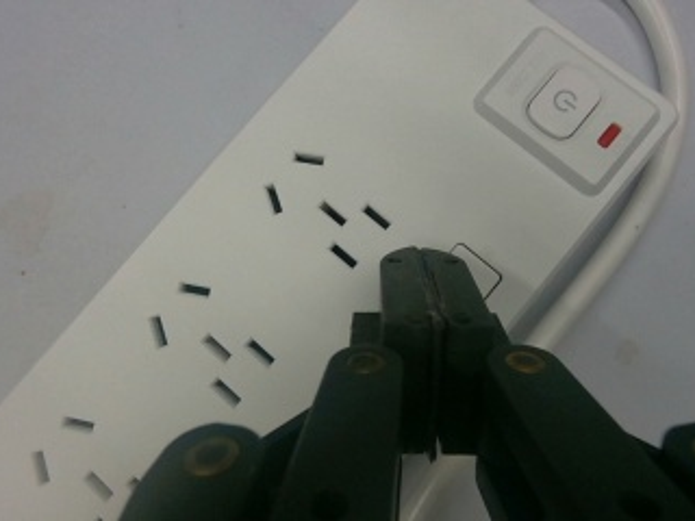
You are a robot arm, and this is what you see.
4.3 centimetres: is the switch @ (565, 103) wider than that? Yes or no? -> no
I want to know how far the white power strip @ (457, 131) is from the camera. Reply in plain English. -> 12.0 centimetres from the camera.
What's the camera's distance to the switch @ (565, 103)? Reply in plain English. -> That's 11.7 centimetres.
